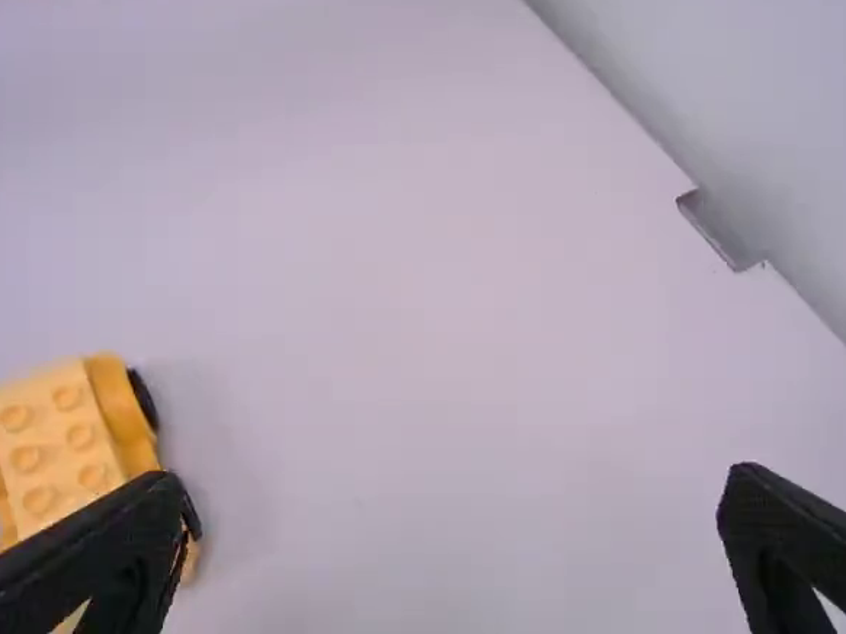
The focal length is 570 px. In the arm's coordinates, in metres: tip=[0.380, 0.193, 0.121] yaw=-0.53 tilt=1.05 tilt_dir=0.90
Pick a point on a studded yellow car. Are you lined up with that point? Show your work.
Studded yellow car: at (73, 447)
Going straight down, the gripper lands at: (364, 594)
Error right in the picture ≈ -0.108 m
Error up in the picture ≈ 0.040 m
Picture right, in the arm's axes = (cos(yaw), sin(yaw)) = (cos(-0.53), sin(-0.53)) = (0.863, -0.506)
Picture up, in the arm's axes = (-sin(yaw), cos(yaw)) = (0.506, 0.863)
Move = error right · picture right + error up · picture up = -0.108 · (0.863, -0.506) + 0.040 · (0.506, 0.863) = (-0.073, 0.089) m
Target = tip + move = (0.380, 0.193) + (-0.073, 0.089) = (0.307, 0.282) m
Distance to move = √((-0.073)² + 0.089²) = 0.115 m
Lined up (within 0.02 m)? 0.115 ≥ 0.02, so no
